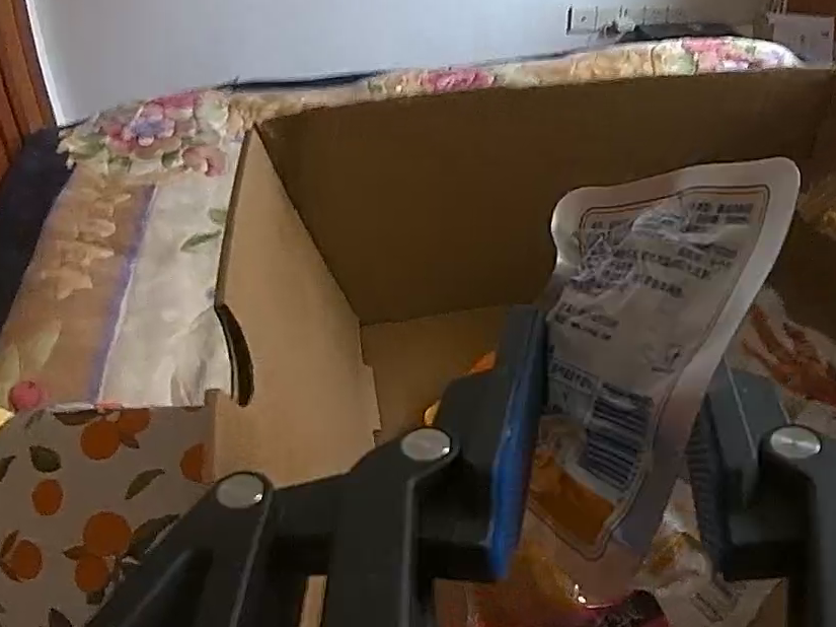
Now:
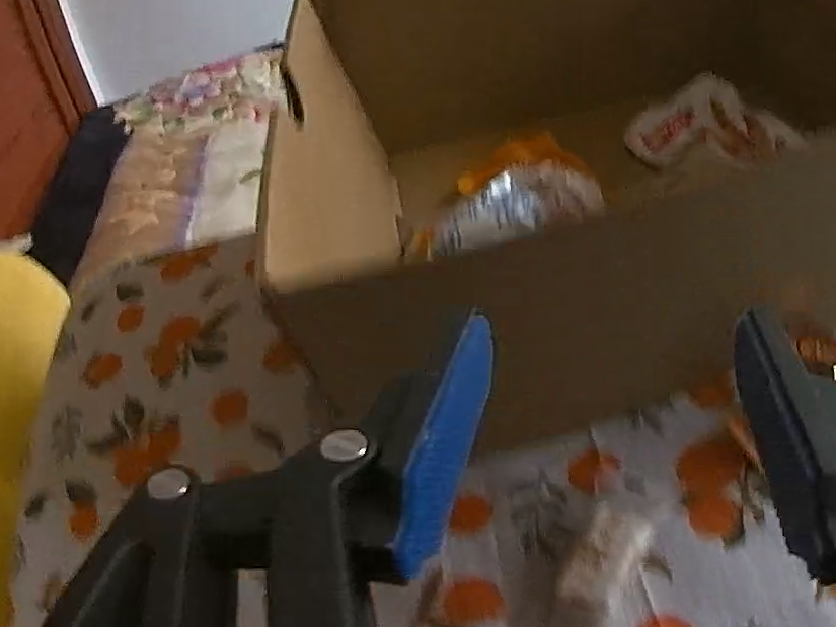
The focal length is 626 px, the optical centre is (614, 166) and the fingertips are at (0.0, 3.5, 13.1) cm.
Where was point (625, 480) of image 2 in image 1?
out of view
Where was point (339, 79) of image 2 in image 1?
[300, 244]
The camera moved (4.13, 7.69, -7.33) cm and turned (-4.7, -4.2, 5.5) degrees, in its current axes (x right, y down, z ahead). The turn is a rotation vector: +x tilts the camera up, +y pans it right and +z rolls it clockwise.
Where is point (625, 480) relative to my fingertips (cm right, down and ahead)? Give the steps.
Same point in image 1: out of view, so can't triangulate
Estimated depth ≈ 21.8 cm
Right of the camera ≈ 0.4 cm
Down from the camera ≈ 12.0 cm
From the fingertips = (right, down, depth) − fingertips = (0.4, 12.0, 21.8) − (0.0, 3.5, 13.1) = (0.4, 8.5, 8.7) cm
Between the fingers? no
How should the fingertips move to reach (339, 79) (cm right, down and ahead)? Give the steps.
Same point in image 1: (300, 244)
Lens distortion: too large to triangulate
Estimated depth ≈ 32.4 cm
Right of the camera ≈ -15.4 cm
Down from the camera ≈ -4.8 cm
From the fingertips = (right, down, depth) − fingertips = (-15.4, -4.8, 32.4) − (0.0, 3.5, 13.1) = (-15.4, -8.3, 19.3) cm
Between the fingers? no
